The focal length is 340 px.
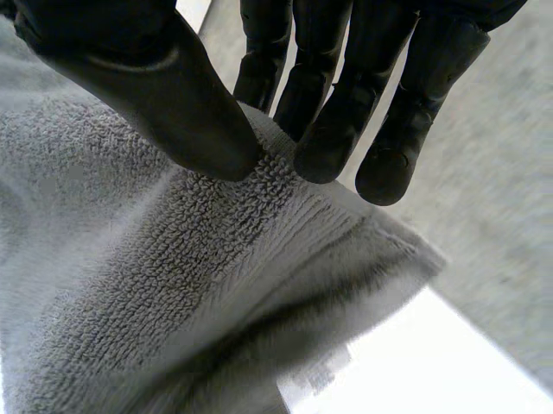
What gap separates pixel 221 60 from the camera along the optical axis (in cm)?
96.1

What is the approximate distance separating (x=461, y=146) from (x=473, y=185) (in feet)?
0.25

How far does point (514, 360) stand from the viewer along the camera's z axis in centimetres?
61.4

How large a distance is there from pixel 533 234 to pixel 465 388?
0.974 ft

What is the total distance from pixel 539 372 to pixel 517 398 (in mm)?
115

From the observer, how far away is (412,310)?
0.58 meters

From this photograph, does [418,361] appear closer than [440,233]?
Yes

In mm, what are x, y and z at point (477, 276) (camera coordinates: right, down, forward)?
(385, 137, 638)

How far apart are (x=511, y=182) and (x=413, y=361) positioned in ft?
1.20

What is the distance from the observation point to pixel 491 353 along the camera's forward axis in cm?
59.8

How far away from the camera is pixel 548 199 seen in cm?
57.0

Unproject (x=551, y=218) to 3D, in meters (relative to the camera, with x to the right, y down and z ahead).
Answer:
(0.470, 0.024, 0.569)

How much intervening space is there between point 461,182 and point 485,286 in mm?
201

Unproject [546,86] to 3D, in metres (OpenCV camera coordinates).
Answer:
(0.453, -0.195, 0.559)

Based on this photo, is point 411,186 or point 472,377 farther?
point 411,186

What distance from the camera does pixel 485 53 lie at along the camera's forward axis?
1.980 feet

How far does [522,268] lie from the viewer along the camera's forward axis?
1.961 feet

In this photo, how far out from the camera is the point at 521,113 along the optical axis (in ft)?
1.91

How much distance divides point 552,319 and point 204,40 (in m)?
1.05

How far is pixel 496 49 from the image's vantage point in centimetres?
59.4

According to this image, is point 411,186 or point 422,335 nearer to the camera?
point 422,335
